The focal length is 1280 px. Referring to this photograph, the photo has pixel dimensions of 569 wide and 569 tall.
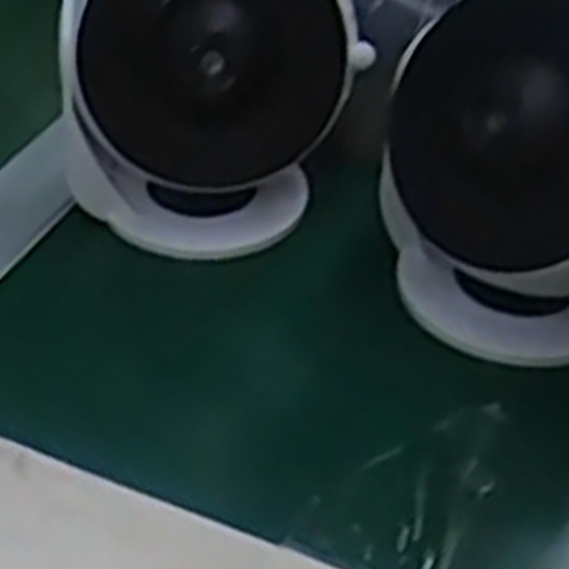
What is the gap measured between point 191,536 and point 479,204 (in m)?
0.146

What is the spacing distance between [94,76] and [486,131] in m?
0.141

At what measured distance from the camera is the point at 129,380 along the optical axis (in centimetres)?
52.8

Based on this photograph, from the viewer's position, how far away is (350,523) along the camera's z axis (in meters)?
0.402

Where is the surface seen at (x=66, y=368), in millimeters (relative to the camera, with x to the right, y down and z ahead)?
(-91, 35, 528)

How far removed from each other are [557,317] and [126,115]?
16.9 centimetres

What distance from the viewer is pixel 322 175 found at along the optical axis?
550 mm

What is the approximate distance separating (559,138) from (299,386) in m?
0.145

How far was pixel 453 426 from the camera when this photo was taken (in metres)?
0.439

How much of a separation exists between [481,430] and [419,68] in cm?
12.5

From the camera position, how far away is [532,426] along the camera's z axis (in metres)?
0.440

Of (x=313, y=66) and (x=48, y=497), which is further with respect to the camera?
(x=313, y=66)

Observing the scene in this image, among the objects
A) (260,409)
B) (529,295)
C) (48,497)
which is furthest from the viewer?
(260,409)

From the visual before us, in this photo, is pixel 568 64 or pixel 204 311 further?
pixel 204 311

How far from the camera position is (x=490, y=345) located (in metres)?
0.467

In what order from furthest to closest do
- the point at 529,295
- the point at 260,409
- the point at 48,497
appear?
the point at 260,409
the point at 529,295
the point at 48,497

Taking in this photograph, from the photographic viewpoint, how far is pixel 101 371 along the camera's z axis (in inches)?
20.83

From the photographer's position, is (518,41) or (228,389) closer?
(518,41)

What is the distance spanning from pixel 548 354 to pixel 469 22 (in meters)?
0.119

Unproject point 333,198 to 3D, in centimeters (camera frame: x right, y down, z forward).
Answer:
(2.0, -3.6, 53.6)

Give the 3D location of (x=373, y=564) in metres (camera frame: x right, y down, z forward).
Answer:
(0.026, 0.083, 0.389)

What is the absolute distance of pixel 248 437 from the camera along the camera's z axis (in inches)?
19.75

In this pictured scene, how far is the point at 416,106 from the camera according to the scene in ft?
1.468
